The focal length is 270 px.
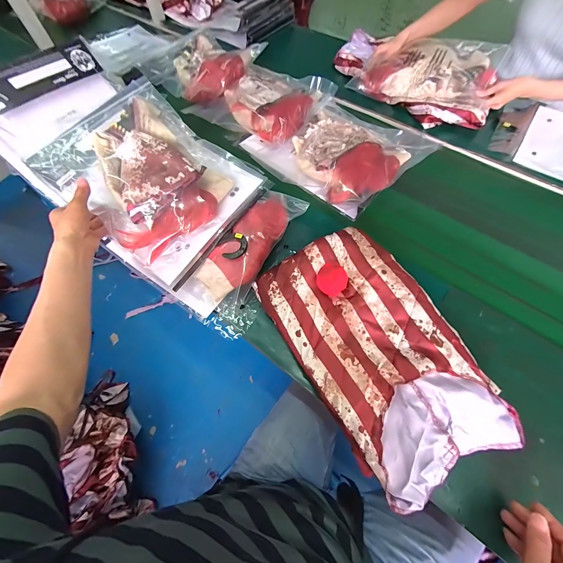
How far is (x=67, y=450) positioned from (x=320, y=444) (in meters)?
0.80

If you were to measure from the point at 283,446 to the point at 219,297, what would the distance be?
0.34 metres

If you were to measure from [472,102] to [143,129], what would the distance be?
0.84m

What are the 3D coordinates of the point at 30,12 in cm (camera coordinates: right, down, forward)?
(-74.1, -79.5, 78.8)

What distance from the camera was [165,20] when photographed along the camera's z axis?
108.1cm

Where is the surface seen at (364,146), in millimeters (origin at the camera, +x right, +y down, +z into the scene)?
(176, -285, 565)

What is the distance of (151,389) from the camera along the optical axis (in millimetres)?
1180

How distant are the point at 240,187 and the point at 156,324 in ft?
3.27

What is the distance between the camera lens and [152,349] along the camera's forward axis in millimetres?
1267

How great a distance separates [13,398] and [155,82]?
3.096ft

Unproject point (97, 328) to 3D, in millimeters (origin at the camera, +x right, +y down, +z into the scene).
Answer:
(-872, 225, 1267)

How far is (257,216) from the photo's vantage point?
0.53 m

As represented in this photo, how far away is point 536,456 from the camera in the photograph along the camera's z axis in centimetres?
42.2

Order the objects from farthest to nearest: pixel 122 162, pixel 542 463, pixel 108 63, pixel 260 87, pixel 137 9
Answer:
pixel 137 9
pixel 108 63
pixel 260 87
pixel 122 162
pixel 542 463

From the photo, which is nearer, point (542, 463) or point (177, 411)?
point (542, 463)

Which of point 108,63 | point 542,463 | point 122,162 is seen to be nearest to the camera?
point 542,463

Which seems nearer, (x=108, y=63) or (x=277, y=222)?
(x=277, y=222)

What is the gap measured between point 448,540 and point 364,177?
69.9 centimetres

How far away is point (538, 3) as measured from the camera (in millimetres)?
731

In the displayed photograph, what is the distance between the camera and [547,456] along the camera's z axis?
0.42 m

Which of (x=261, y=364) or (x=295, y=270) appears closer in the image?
(x=295, y=270)

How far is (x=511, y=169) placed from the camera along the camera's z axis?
679 mm

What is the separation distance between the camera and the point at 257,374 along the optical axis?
1.19 metres
